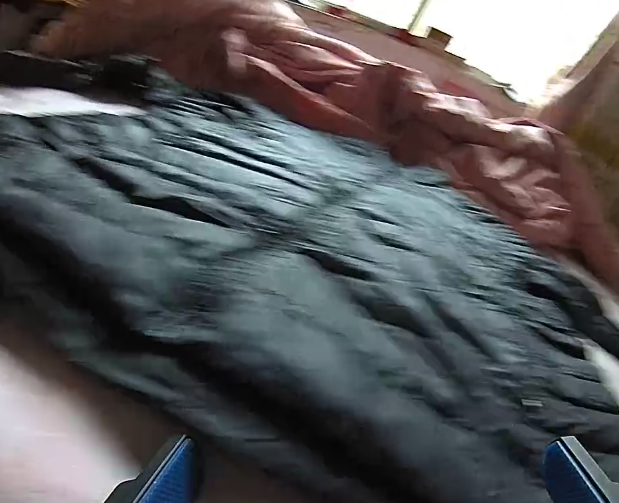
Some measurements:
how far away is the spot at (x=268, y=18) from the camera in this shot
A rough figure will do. It's about 29 inches away.
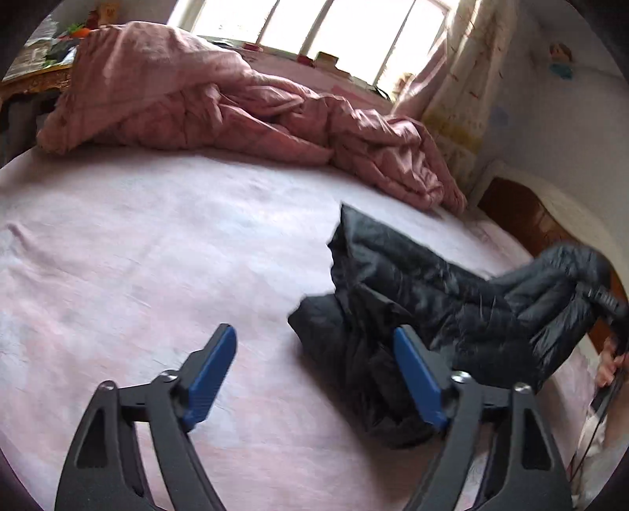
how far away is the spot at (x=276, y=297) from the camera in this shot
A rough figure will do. It's about 9 inches away.
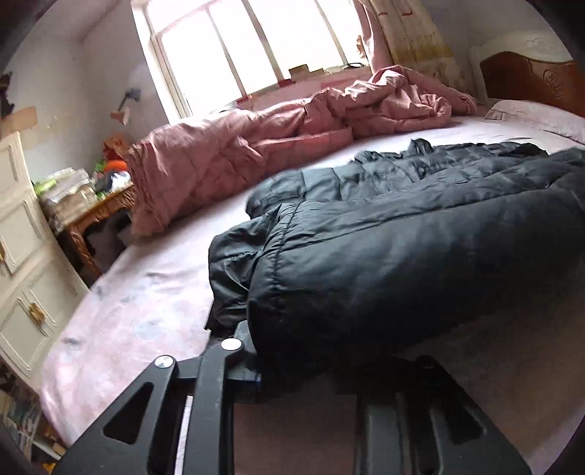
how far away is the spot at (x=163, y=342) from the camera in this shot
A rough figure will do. It's about 7 inches away.
